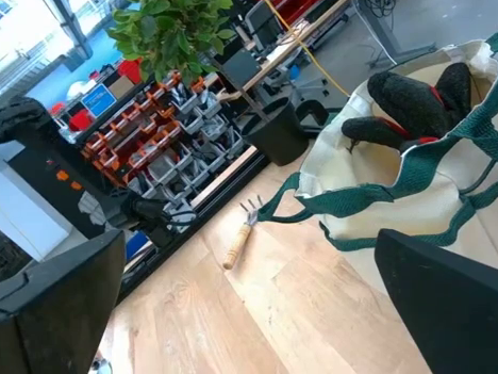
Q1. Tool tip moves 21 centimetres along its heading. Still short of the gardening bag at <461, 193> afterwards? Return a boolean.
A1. False

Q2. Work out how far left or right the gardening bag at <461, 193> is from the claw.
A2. 134 millimetres to the right.

